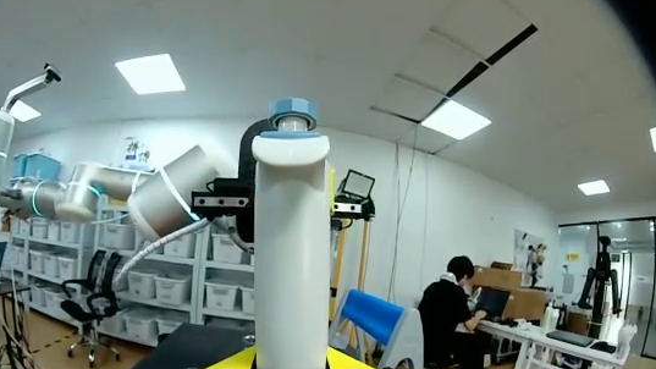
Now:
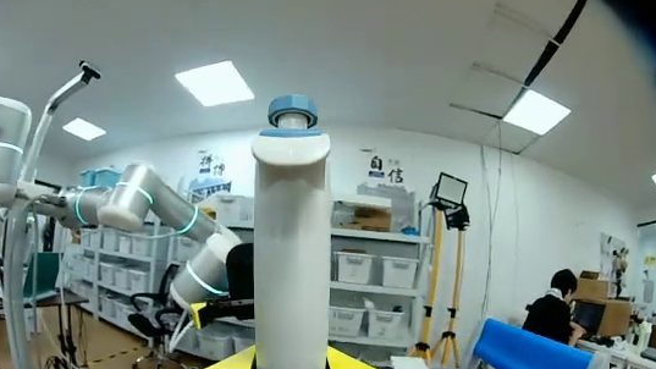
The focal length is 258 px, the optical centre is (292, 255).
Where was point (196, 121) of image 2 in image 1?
[126, 108]
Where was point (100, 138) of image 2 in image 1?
[33, 121]
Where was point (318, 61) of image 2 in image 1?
[249, 61]
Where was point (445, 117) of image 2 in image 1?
[363, 118]
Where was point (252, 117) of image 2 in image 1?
[181, 108]
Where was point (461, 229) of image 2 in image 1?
[367, 219]
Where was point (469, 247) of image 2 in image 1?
[375, 236]
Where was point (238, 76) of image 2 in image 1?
[174, 69]
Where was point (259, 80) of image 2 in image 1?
[192, 73]
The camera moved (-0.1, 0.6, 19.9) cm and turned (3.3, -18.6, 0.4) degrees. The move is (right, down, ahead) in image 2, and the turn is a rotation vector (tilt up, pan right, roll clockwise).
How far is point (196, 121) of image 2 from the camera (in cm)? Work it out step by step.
Same point in image 1: (126, 108)
Lens distortion: too large to triangulate
Depth ≈ 271.4 cm
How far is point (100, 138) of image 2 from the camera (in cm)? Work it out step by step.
Same point in image 1: (33, 121)
Lens distortion: too large to triangulate
Depth ≈ 297.0 cm
